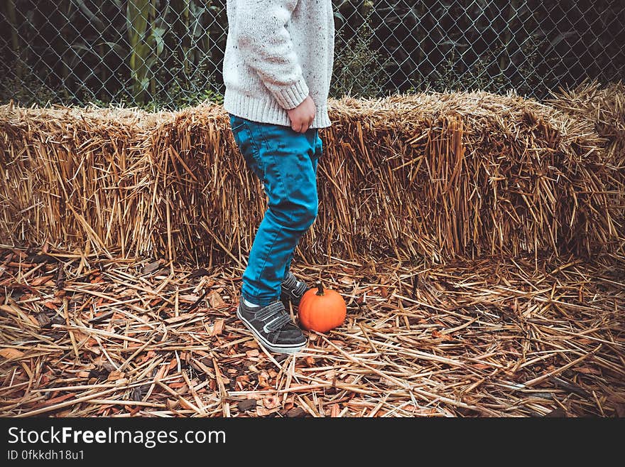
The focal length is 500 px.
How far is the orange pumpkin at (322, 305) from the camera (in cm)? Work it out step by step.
Opposite edges: (298, 308), (346, 308)
Physical size ≈ 17.8 cm
Apparent size = 346 - 298 = 48 px
Depth = focal length * physical size / apparent size = 500 * 17.8 / 48 = 185.4 cm
